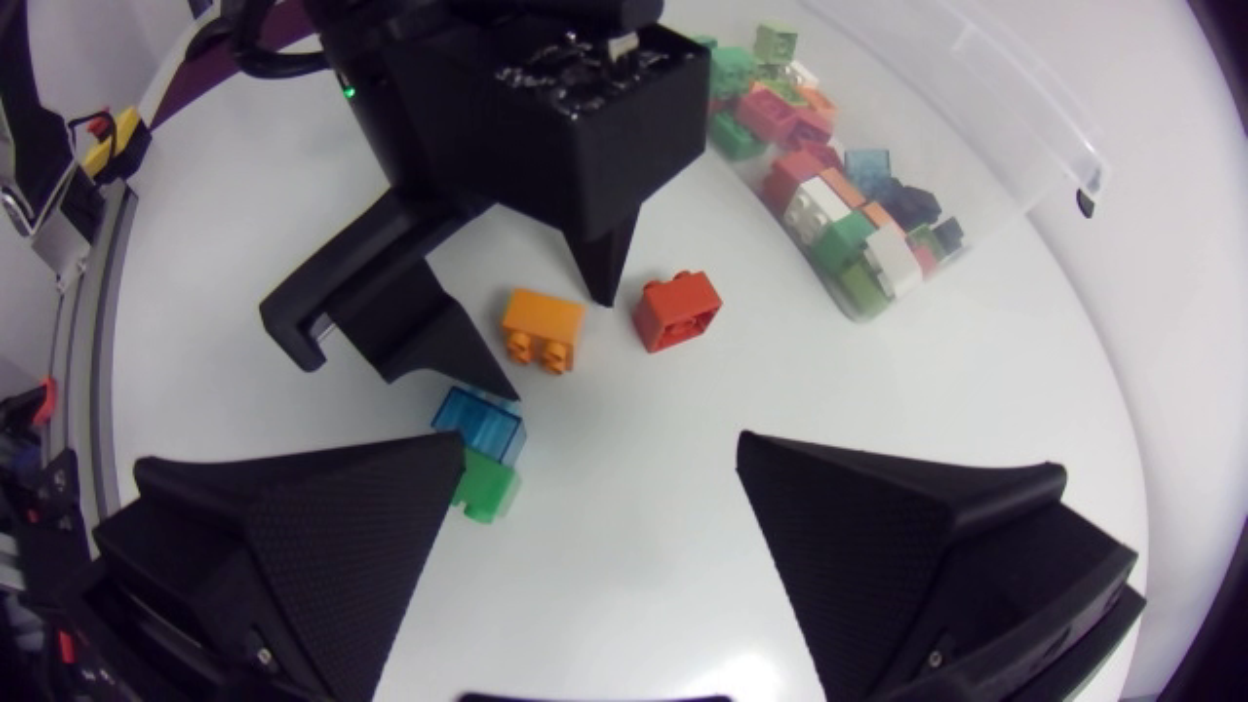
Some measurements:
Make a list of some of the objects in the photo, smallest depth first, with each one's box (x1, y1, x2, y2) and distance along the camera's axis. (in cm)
- green toy brick: [452, 448, 521, 525], 14.9 cm
- clear plastic bin: [667, 0, 1108, 320], 15.8 cm
- blue translucent toy brick: [431, 388, 526, 466], 16.0 cm
- blue translucent toy brick: [844, 150, 891, 199], 17.8 cm
- orange toy brick: [501, 289, 585, 374], 18.1 cm
- green toy brick: [755, 23, 798, 64], 18.6 cm
- white toy brick: [866, 224, 922, 298], 19.0 cm
- orange toy brick: [634, 271, 722, 353], 19.0 cm
- red toy brick: [784, 107, 833, 150], 19.8 cm
- green toy brick: [837, 259, 889, 318], 21.9 cm
- red toy brick: [735, 88, 798, 144], 22.3 cm
- green toy brick: [710, 47, 757, 99], 22.5 cm
- white toy brick: [784, 177, 852, 246], 22.7 cm
- red toy brick: [760, 150, 827, 216], 22.8 cm
- green toy brick: [708, 111, 766, 162], 26.1 cm

